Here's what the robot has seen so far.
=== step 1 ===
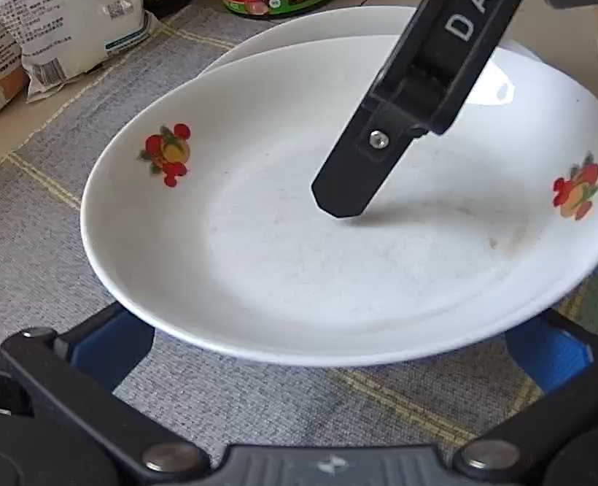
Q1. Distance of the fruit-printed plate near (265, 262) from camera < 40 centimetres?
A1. yes

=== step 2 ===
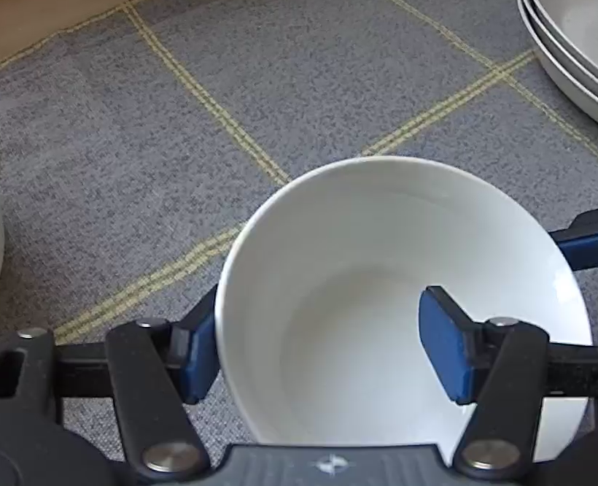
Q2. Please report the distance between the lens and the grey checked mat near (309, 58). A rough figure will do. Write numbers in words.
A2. twenty-eight centimetres

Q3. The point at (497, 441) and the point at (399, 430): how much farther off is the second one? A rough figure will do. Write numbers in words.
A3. ten centimetres

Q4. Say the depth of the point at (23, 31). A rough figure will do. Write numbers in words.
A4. twenty-seven centimetres

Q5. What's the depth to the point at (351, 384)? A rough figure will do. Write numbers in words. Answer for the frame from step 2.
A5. sixteen centimetres

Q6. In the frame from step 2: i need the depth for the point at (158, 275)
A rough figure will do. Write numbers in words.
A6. twenty centimetres

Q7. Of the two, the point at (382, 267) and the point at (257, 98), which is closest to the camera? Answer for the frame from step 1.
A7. the point at (382, 267)

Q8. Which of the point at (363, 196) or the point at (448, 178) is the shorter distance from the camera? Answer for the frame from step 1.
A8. the point at (363, 196)

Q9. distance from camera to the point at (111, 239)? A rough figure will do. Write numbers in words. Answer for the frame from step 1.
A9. fourteen centimetres

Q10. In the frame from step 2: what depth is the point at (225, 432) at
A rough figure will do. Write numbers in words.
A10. seventeen centimetres

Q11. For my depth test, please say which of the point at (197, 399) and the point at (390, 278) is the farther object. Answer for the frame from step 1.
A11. the point at (197, 399)

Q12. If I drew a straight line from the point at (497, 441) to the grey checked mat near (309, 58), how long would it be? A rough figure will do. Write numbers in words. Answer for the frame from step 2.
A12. twenty-five centimetres

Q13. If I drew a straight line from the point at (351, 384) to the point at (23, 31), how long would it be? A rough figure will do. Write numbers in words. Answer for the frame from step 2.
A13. twenty-six centimetres

